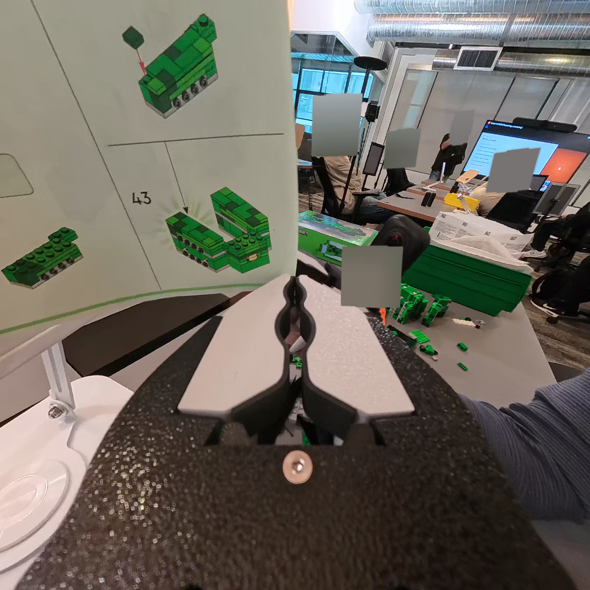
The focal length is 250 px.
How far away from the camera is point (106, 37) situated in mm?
85

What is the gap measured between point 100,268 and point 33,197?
3.9 centimetres

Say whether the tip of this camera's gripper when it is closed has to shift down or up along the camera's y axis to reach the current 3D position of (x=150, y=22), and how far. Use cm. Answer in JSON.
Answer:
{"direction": "up", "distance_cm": 8.4}

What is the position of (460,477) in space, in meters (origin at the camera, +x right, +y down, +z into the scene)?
(0.034, 0.038, 0.052)

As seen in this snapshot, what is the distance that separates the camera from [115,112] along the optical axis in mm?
97

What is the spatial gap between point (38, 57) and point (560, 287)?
3.47 meters

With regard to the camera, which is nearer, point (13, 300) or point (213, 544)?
point (213, 544)

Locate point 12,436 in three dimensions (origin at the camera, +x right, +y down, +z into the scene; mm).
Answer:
(-274, 137, 240)

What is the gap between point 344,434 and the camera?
7.0 cm

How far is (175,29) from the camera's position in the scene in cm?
8.7

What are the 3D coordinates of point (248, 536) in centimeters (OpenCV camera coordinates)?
(-0.8, 4.0, 4.1)

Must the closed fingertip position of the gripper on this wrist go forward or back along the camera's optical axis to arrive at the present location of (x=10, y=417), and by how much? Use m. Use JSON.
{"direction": "forward", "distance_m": 0.116}

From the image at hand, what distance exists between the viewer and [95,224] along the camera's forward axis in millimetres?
123

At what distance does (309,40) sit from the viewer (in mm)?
4504

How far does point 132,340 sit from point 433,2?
553.8 cm

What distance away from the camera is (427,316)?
0.53 m

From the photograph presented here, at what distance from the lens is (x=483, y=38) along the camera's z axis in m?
3.81

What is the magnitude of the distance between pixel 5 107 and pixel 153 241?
0.07 m

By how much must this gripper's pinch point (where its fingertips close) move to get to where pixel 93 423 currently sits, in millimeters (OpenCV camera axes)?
(-215, 146, 121)

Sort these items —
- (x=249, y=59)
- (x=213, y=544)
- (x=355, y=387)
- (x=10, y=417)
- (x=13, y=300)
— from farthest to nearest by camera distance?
(x=10, y=417)
(x=13, y=300)
(x=249, y=59)
(x=355, y=387)
(x=213, y=544)

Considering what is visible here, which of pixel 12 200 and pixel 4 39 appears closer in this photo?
pixel 4 39

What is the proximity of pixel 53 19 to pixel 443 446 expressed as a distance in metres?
0.17

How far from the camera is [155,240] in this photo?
130 mm

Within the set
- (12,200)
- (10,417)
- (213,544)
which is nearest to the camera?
(213,544)

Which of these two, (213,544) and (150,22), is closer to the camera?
(213,544)

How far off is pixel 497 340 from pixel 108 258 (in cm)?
70.3

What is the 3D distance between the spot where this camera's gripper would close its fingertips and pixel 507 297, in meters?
0.69
